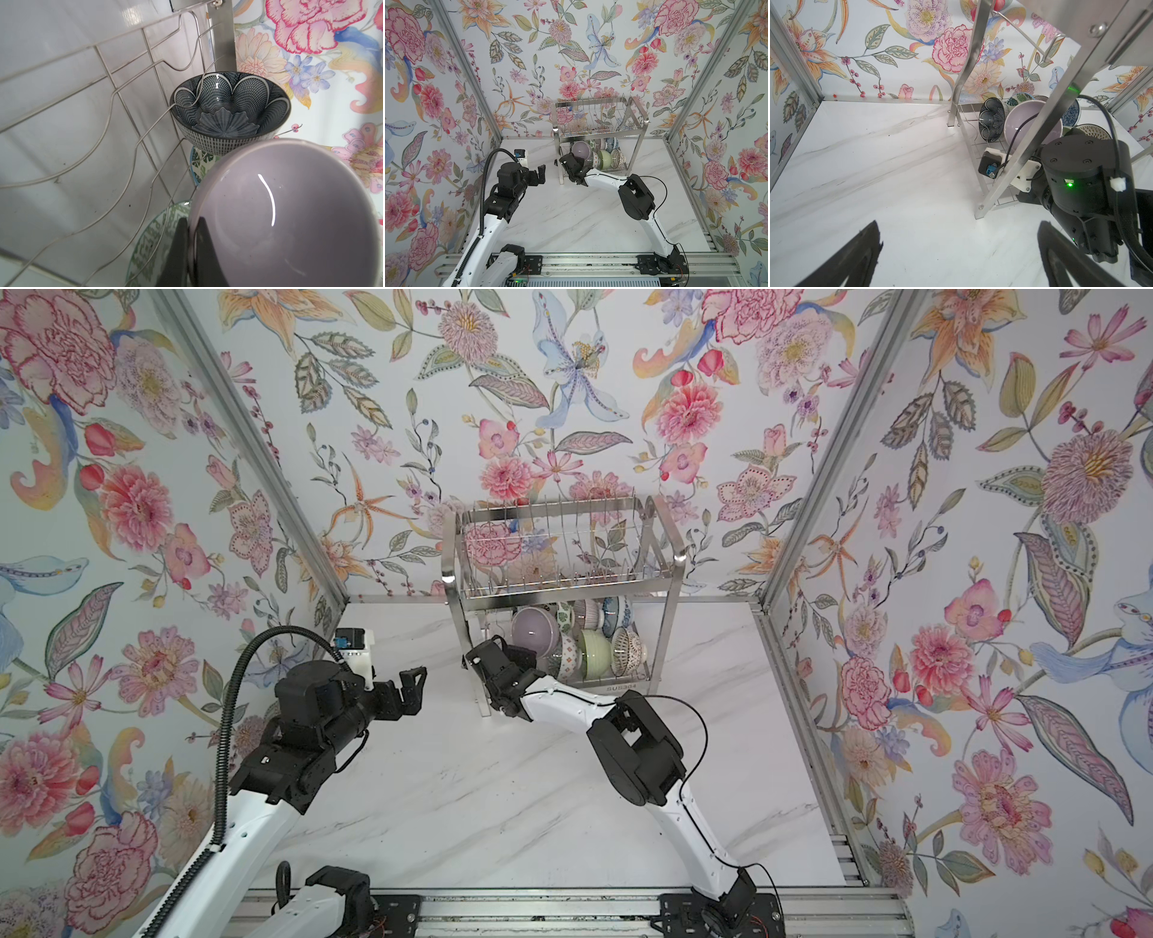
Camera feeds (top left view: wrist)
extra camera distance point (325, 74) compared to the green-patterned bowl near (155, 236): 4.7 inches
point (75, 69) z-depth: 4.5 inches
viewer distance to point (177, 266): 2.5 inches
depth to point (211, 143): 4.8 inches
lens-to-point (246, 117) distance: 6.8 inches
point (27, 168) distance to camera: 4.0 inches
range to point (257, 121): 6.4 inches
